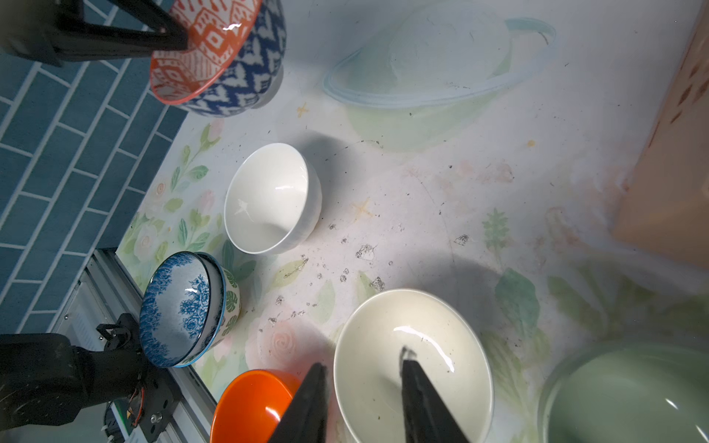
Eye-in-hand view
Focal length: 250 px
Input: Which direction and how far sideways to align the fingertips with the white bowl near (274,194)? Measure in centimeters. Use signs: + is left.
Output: +10.7
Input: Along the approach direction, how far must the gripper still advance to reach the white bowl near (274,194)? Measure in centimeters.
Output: 23.9
